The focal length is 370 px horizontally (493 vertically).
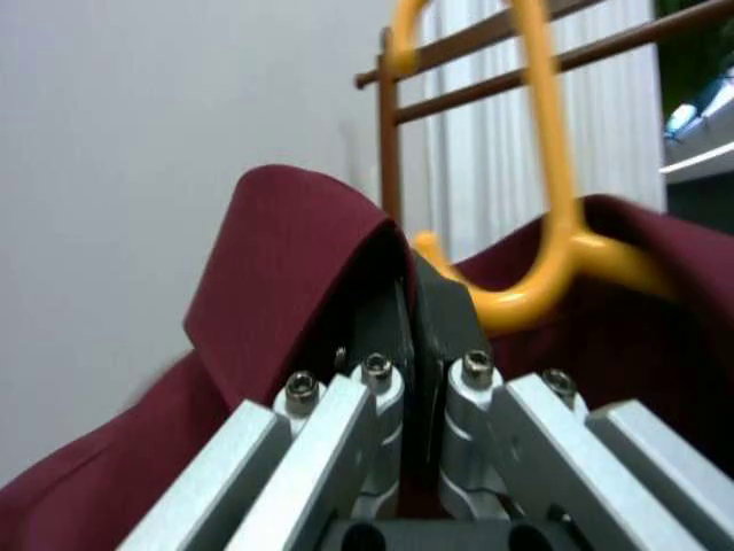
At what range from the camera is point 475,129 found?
1.05 metres

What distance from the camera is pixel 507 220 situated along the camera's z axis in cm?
105.0

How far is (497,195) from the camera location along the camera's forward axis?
3.431ft

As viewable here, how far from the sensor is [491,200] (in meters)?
1.05

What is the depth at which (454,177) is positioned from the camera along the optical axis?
104.9 cm

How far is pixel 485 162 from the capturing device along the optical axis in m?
1.05

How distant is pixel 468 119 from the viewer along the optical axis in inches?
41.40

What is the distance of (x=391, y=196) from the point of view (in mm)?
791
